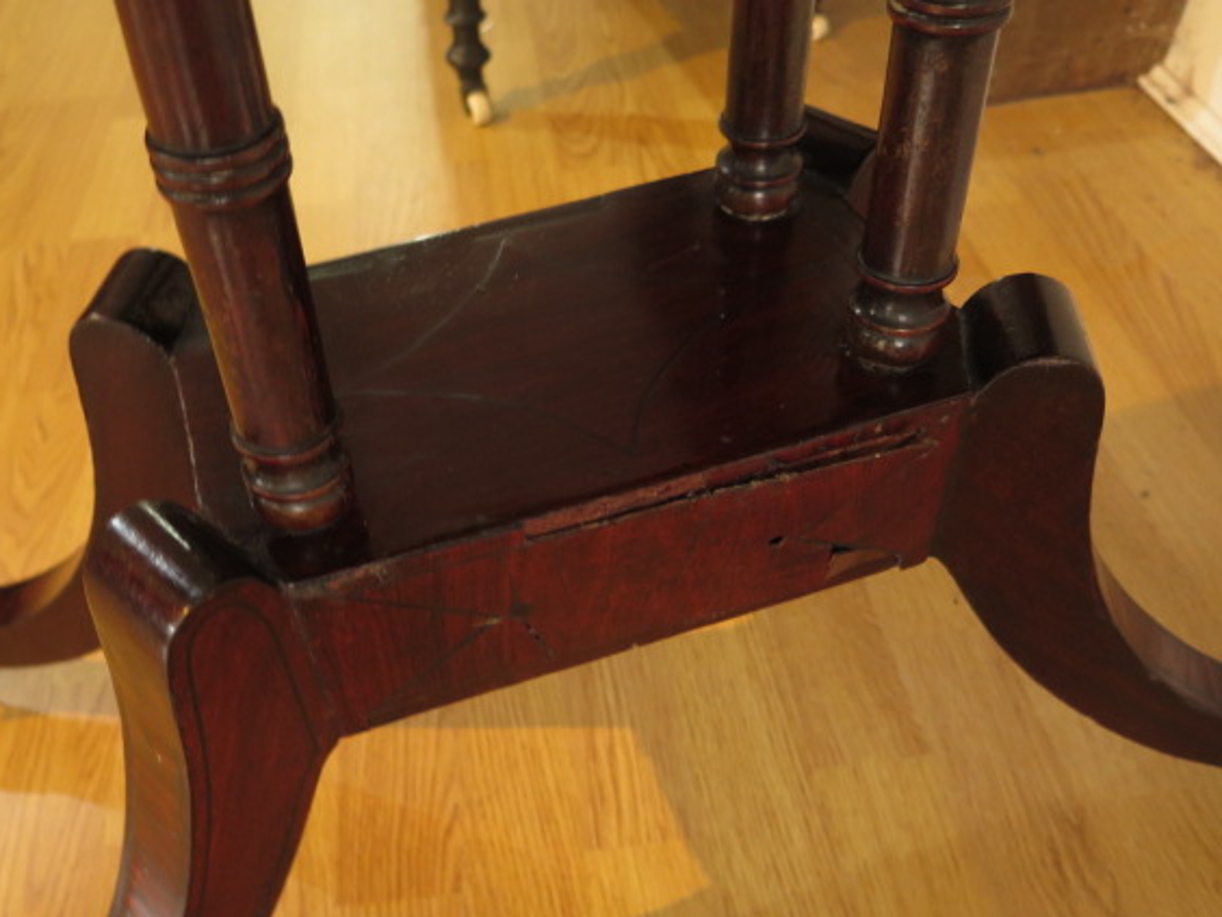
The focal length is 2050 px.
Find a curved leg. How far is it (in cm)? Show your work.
Position in the image: (1051, 532)
Opposite edges: (978, 298), (1134, 740)
Apparent size = sqrt((1134 - 978)**2 + (740 - 298)**2) = 469 px
Actual size ~ 20.1 cm
Distance = focal length * actual size / apparent size = 2050 * 20.1 / 469 = 87.9 cm
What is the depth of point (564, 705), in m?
1.04
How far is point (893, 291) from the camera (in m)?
0.82
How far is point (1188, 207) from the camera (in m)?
1.31
